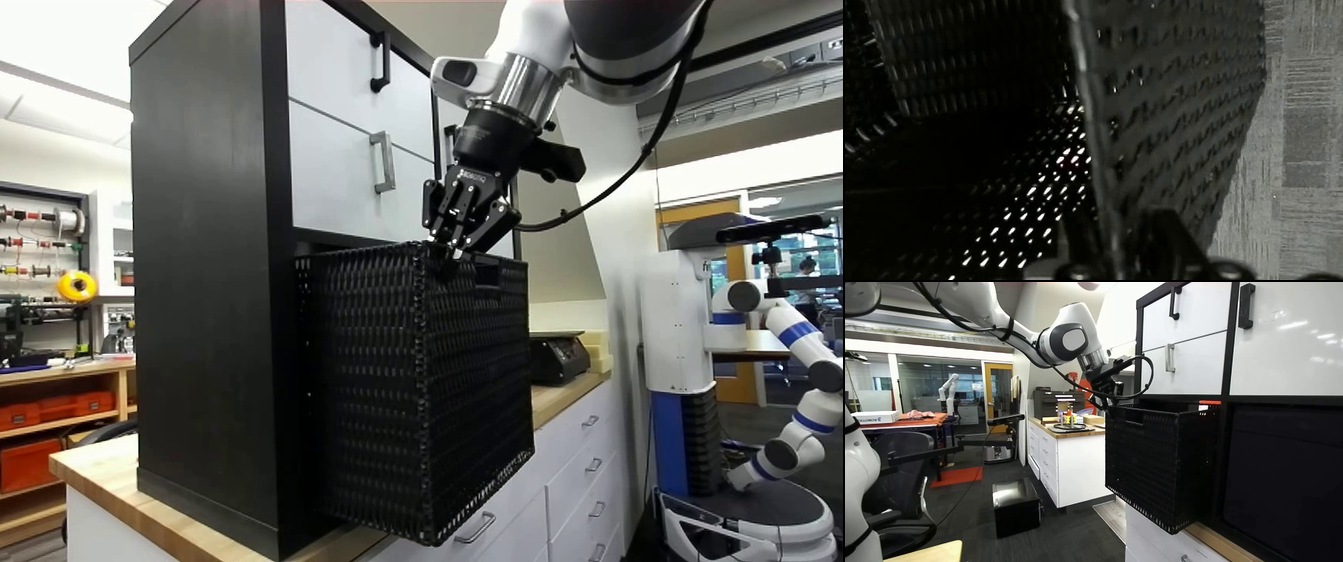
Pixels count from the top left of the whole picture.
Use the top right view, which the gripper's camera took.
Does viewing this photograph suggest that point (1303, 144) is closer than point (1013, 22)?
No

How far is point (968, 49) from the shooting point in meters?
0.45

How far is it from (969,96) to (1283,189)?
112.5 cm

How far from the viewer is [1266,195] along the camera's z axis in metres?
1.45

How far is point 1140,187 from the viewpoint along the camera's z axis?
0.17 meters

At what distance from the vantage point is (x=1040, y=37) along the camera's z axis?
0.42m

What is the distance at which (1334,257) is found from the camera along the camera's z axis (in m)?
1.45

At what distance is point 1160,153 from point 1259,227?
4.497 ft

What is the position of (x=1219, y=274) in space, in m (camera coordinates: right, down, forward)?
(0.028, 0.031, 0.133)

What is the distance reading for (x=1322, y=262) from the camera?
4.821 ft

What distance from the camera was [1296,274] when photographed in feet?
4.94

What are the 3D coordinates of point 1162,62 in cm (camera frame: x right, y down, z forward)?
(2.2, -2.5, 19.7)

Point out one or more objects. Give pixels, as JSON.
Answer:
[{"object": "basket", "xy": [1178, 68]}]

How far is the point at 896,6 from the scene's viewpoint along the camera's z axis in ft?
1.48

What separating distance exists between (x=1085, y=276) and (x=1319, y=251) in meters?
1.47

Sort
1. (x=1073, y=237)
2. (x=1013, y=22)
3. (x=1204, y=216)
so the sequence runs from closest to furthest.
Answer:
(x=1073, y=237)
(x=1204, y=216)
(x=1013, y=22)

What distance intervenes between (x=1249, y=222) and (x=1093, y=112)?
1.42 meters

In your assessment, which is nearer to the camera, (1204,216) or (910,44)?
(1204,216)
